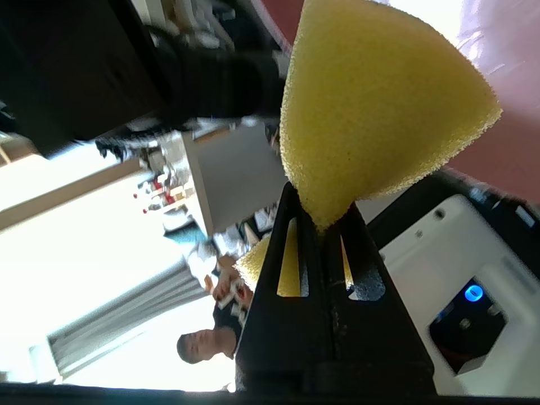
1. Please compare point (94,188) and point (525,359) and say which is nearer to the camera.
point (525,359)
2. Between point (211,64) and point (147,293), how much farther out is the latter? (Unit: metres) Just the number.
4.1
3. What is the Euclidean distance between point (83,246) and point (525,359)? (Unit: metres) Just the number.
4.0
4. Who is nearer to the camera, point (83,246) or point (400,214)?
point (400,214)
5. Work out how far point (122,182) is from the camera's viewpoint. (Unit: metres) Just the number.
3.5
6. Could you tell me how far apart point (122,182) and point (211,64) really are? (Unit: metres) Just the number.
3.5
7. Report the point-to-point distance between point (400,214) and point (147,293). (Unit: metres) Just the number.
4.5
